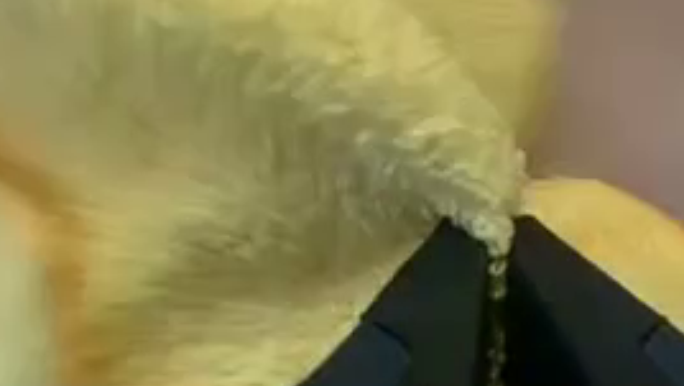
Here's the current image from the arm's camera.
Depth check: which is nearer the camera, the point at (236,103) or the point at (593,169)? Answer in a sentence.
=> Looking at the point at (236,103) and the point at (593,169), what sits nearer the lens is the point at (236,103).
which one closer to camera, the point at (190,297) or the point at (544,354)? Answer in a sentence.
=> In the comparison between the point at (190,297) and the point at (544,354), the closer to the camera is the point at (544,354).
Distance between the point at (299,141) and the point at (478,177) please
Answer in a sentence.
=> The point at (478,177) lies at a distance from the point at (299,141) of about 3.0 cm.
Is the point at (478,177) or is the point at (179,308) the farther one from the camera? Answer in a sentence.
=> Out of the point at (478,177) and the point at (179,308), the one further from the camera is the point at (179,308).
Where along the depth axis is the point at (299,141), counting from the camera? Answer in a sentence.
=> The point at (299,141) appears at a camera distance of 12.5 cm.
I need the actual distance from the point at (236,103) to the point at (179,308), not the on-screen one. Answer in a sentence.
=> Going straight from the point at (236,103) to the point at (179,308) covers 3.7 cm.
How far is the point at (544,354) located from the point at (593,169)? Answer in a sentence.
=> As the crow flies, the point at (544,354) to the point at (593,169) is 10.5 cm.
